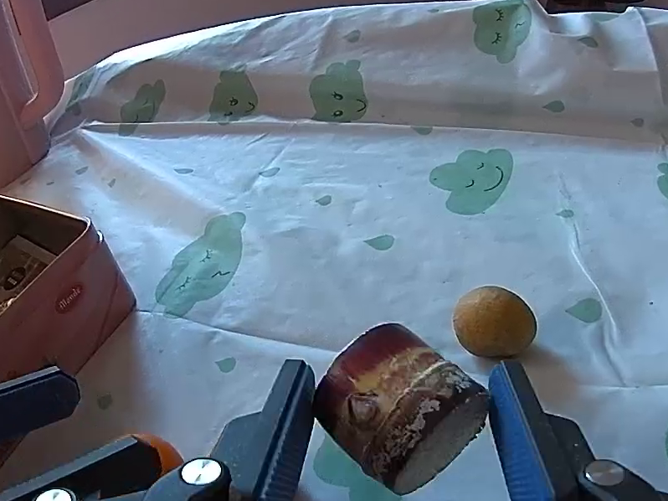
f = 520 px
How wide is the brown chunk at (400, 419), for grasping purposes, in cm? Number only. 3.6
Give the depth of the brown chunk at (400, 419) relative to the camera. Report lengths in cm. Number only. 10.1
